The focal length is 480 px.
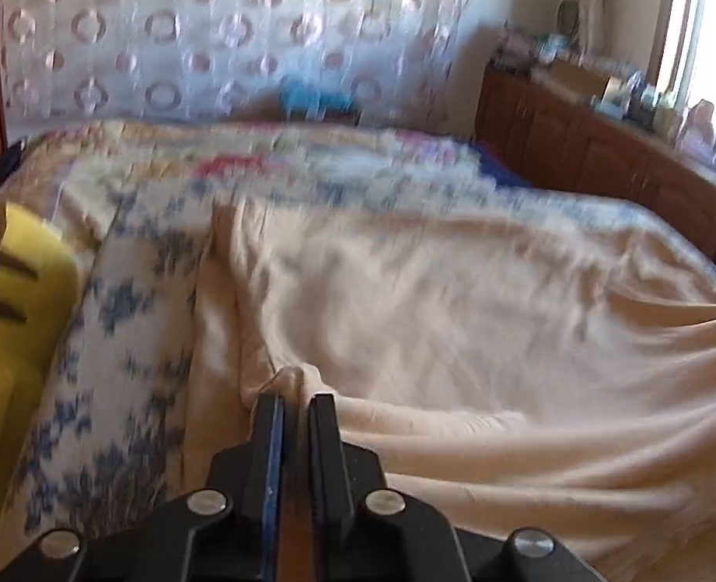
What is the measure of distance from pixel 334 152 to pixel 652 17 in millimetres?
1656

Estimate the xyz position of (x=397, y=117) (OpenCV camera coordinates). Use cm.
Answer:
(20.6, -83.3, 221.3)

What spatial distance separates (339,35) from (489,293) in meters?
1.966

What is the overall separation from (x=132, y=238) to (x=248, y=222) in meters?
0.097

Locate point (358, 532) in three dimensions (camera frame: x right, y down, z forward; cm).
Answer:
(0.1, 4.1, 7.4)

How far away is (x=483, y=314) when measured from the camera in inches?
12.66

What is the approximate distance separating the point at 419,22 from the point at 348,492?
2285mm

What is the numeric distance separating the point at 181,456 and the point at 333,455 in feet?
0.452

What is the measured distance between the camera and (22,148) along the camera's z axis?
3.342 ft

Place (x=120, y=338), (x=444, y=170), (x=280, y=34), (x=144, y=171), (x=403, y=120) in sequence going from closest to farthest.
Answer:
(x=120, y=338) → (x=144, y=171) → (x=444, y=170) → (x=280, y=34) → (x=403, y=120)

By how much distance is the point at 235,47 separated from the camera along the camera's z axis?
71.66 inches

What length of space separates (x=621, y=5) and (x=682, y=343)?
87.84 inches

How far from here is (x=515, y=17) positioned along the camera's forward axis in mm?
2099

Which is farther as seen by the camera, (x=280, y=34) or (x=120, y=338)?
(x=280, y=34)

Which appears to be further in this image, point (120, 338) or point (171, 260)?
point (171, 260)

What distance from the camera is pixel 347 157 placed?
1.324m

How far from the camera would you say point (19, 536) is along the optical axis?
0.470 feet

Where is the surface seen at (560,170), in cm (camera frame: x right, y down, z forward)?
(86.8, -50.0, 185.3)

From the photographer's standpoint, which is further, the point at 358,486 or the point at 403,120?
the point at 403,120

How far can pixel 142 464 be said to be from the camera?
0.192m

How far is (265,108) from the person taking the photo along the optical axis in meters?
2.019

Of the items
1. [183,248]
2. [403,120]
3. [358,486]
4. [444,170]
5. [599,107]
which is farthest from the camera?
[403,120]

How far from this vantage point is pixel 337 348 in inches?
10.00
